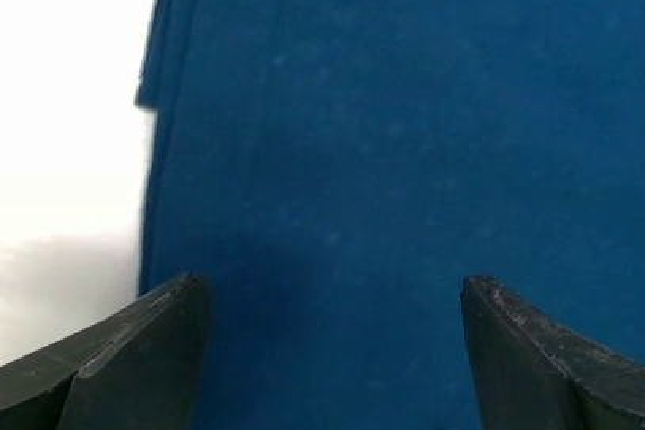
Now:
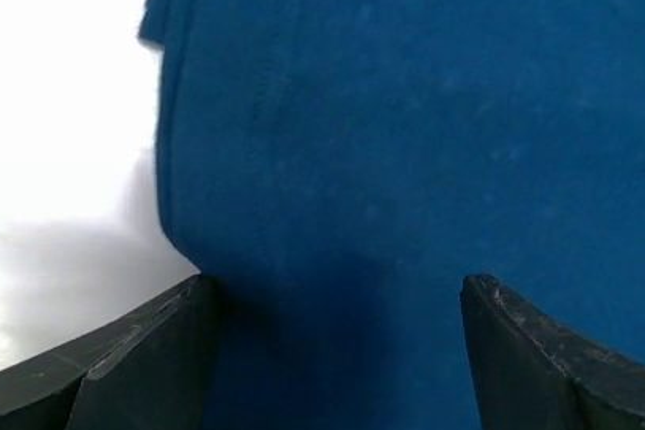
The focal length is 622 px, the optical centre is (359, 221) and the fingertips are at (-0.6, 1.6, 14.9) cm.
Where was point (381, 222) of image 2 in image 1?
[339, 246]
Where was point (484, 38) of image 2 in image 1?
[424, 90]
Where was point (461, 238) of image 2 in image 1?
[409, 257]
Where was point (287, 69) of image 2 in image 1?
[259, 124]
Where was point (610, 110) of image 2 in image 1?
[533, 144]
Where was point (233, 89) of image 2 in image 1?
[213, 142]
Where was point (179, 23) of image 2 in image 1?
[169, 90]
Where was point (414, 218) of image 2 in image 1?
[367, 241]
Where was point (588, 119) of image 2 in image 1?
[513, 153]
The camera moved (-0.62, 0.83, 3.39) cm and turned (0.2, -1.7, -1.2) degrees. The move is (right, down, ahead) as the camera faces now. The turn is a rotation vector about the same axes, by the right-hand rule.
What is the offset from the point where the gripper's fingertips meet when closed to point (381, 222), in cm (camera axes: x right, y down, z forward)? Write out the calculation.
In image 1: (339, 246)
Lens distortion: small
With the camera's turn undone = (339, 246) rotated by (-0.2, 1.7, 1.2) degrees = (357, 248)
Parallax in y = 248 - 222 = 26 px
Pixels from centre = 248 - 221 = 27 px
Depth = (focal length · move down - pixels from centre · move ahead) / parallax = (622 · 0.83 - 27 · 3.39) / 26 = (516.26 - 91.53) / 26 = 424.73 / 26 = 16.3 cm
Right of the camera = (x - centre x) · depth / focal length = (381 - 359) · 16.3 / 622 = 0.6 cm
Down from the camera = (y - centre y) · depth / focal length = (222 - 221) · 16.3 / 622 = 0.0 cm
Offset = (right, down, depth) - fingertips = (0.6, 0.0, 16.3) - (-0.6, 1.6, 14.9) = (1.2, -1.6, 1.4) cm
Between the fingers? no
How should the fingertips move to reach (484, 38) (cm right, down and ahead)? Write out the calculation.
In image 1: (424, 90)
Lens distortion: small
With the camera's turn undone = (424, 90) rotated by (-0.2, 1.7, 1.2) degrees = (445, 93)
Parallax in y = 93 - 38 = 55 px
Pixels from centre = 93 - 221 = -128 px
Depth = (focal length · move down - pixels from centre · move ahead) / parallax = (622 · 0.83 - (-128) · 3.39) / 55 = (516.26 - (-433.92)) / 55 = 950.18 / 55 = 17.3 cm
Right of the camera = (x - centre x) · depth / focal length = (484 - 359) · 17.3 / 622 = 3.5 cm
Down from the camera = (y - centre y) · depth / focal length = (38 - 221) · 17.3 / 622 = -5.1 cm
Offset = (right, down, depth) - fingertips = (3.5, -5.1, 17.3) - (-0.6, 1.6, 14.9) = (4.1, -6.7, 2.4) cm
Between the fingers? no
